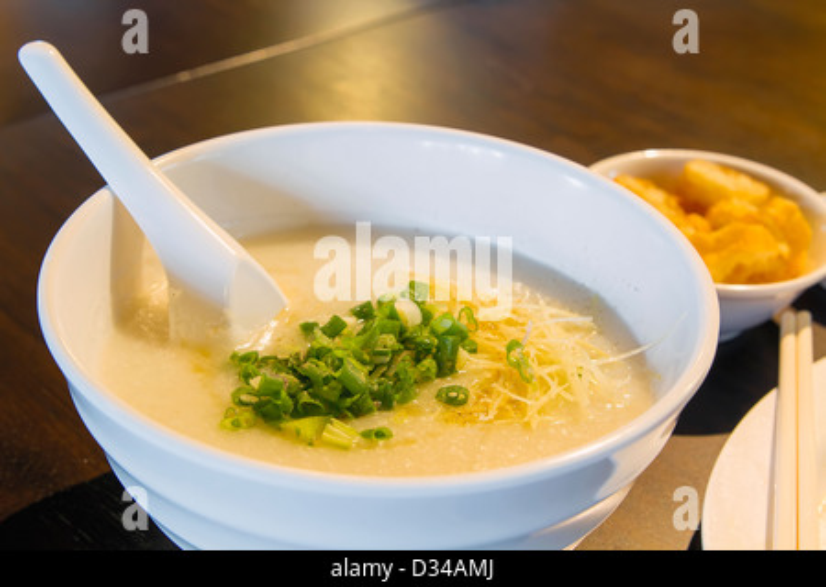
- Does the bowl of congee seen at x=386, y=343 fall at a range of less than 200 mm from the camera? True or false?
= False.
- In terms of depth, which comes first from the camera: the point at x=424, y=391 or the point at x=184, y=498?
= point at x=184, y=498
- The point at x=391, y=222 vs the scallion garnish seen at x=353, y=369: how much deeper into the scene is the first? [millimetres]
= 92
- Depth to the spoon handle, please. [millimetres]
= 374
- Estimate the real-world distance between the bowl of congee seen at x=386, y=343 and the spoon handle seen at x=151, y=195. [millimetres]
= 75
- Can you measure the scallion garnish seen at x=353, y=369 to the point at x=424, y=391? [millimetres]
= 23
